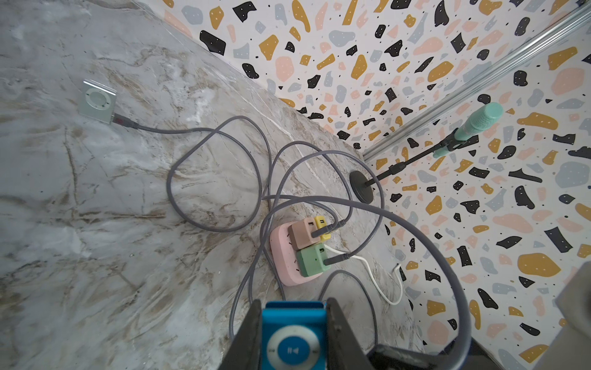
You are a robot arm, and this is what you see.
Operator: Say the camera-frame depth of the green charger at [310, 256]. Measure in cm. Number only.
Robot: 32.9
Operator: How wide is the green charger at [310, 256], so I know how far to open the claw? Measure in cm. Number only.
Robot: 4.8
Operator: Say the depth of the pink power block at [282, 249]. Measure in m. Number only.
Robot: 0.335
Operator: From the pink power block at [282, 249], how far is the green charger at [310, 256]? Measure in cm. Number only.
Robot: 4.7
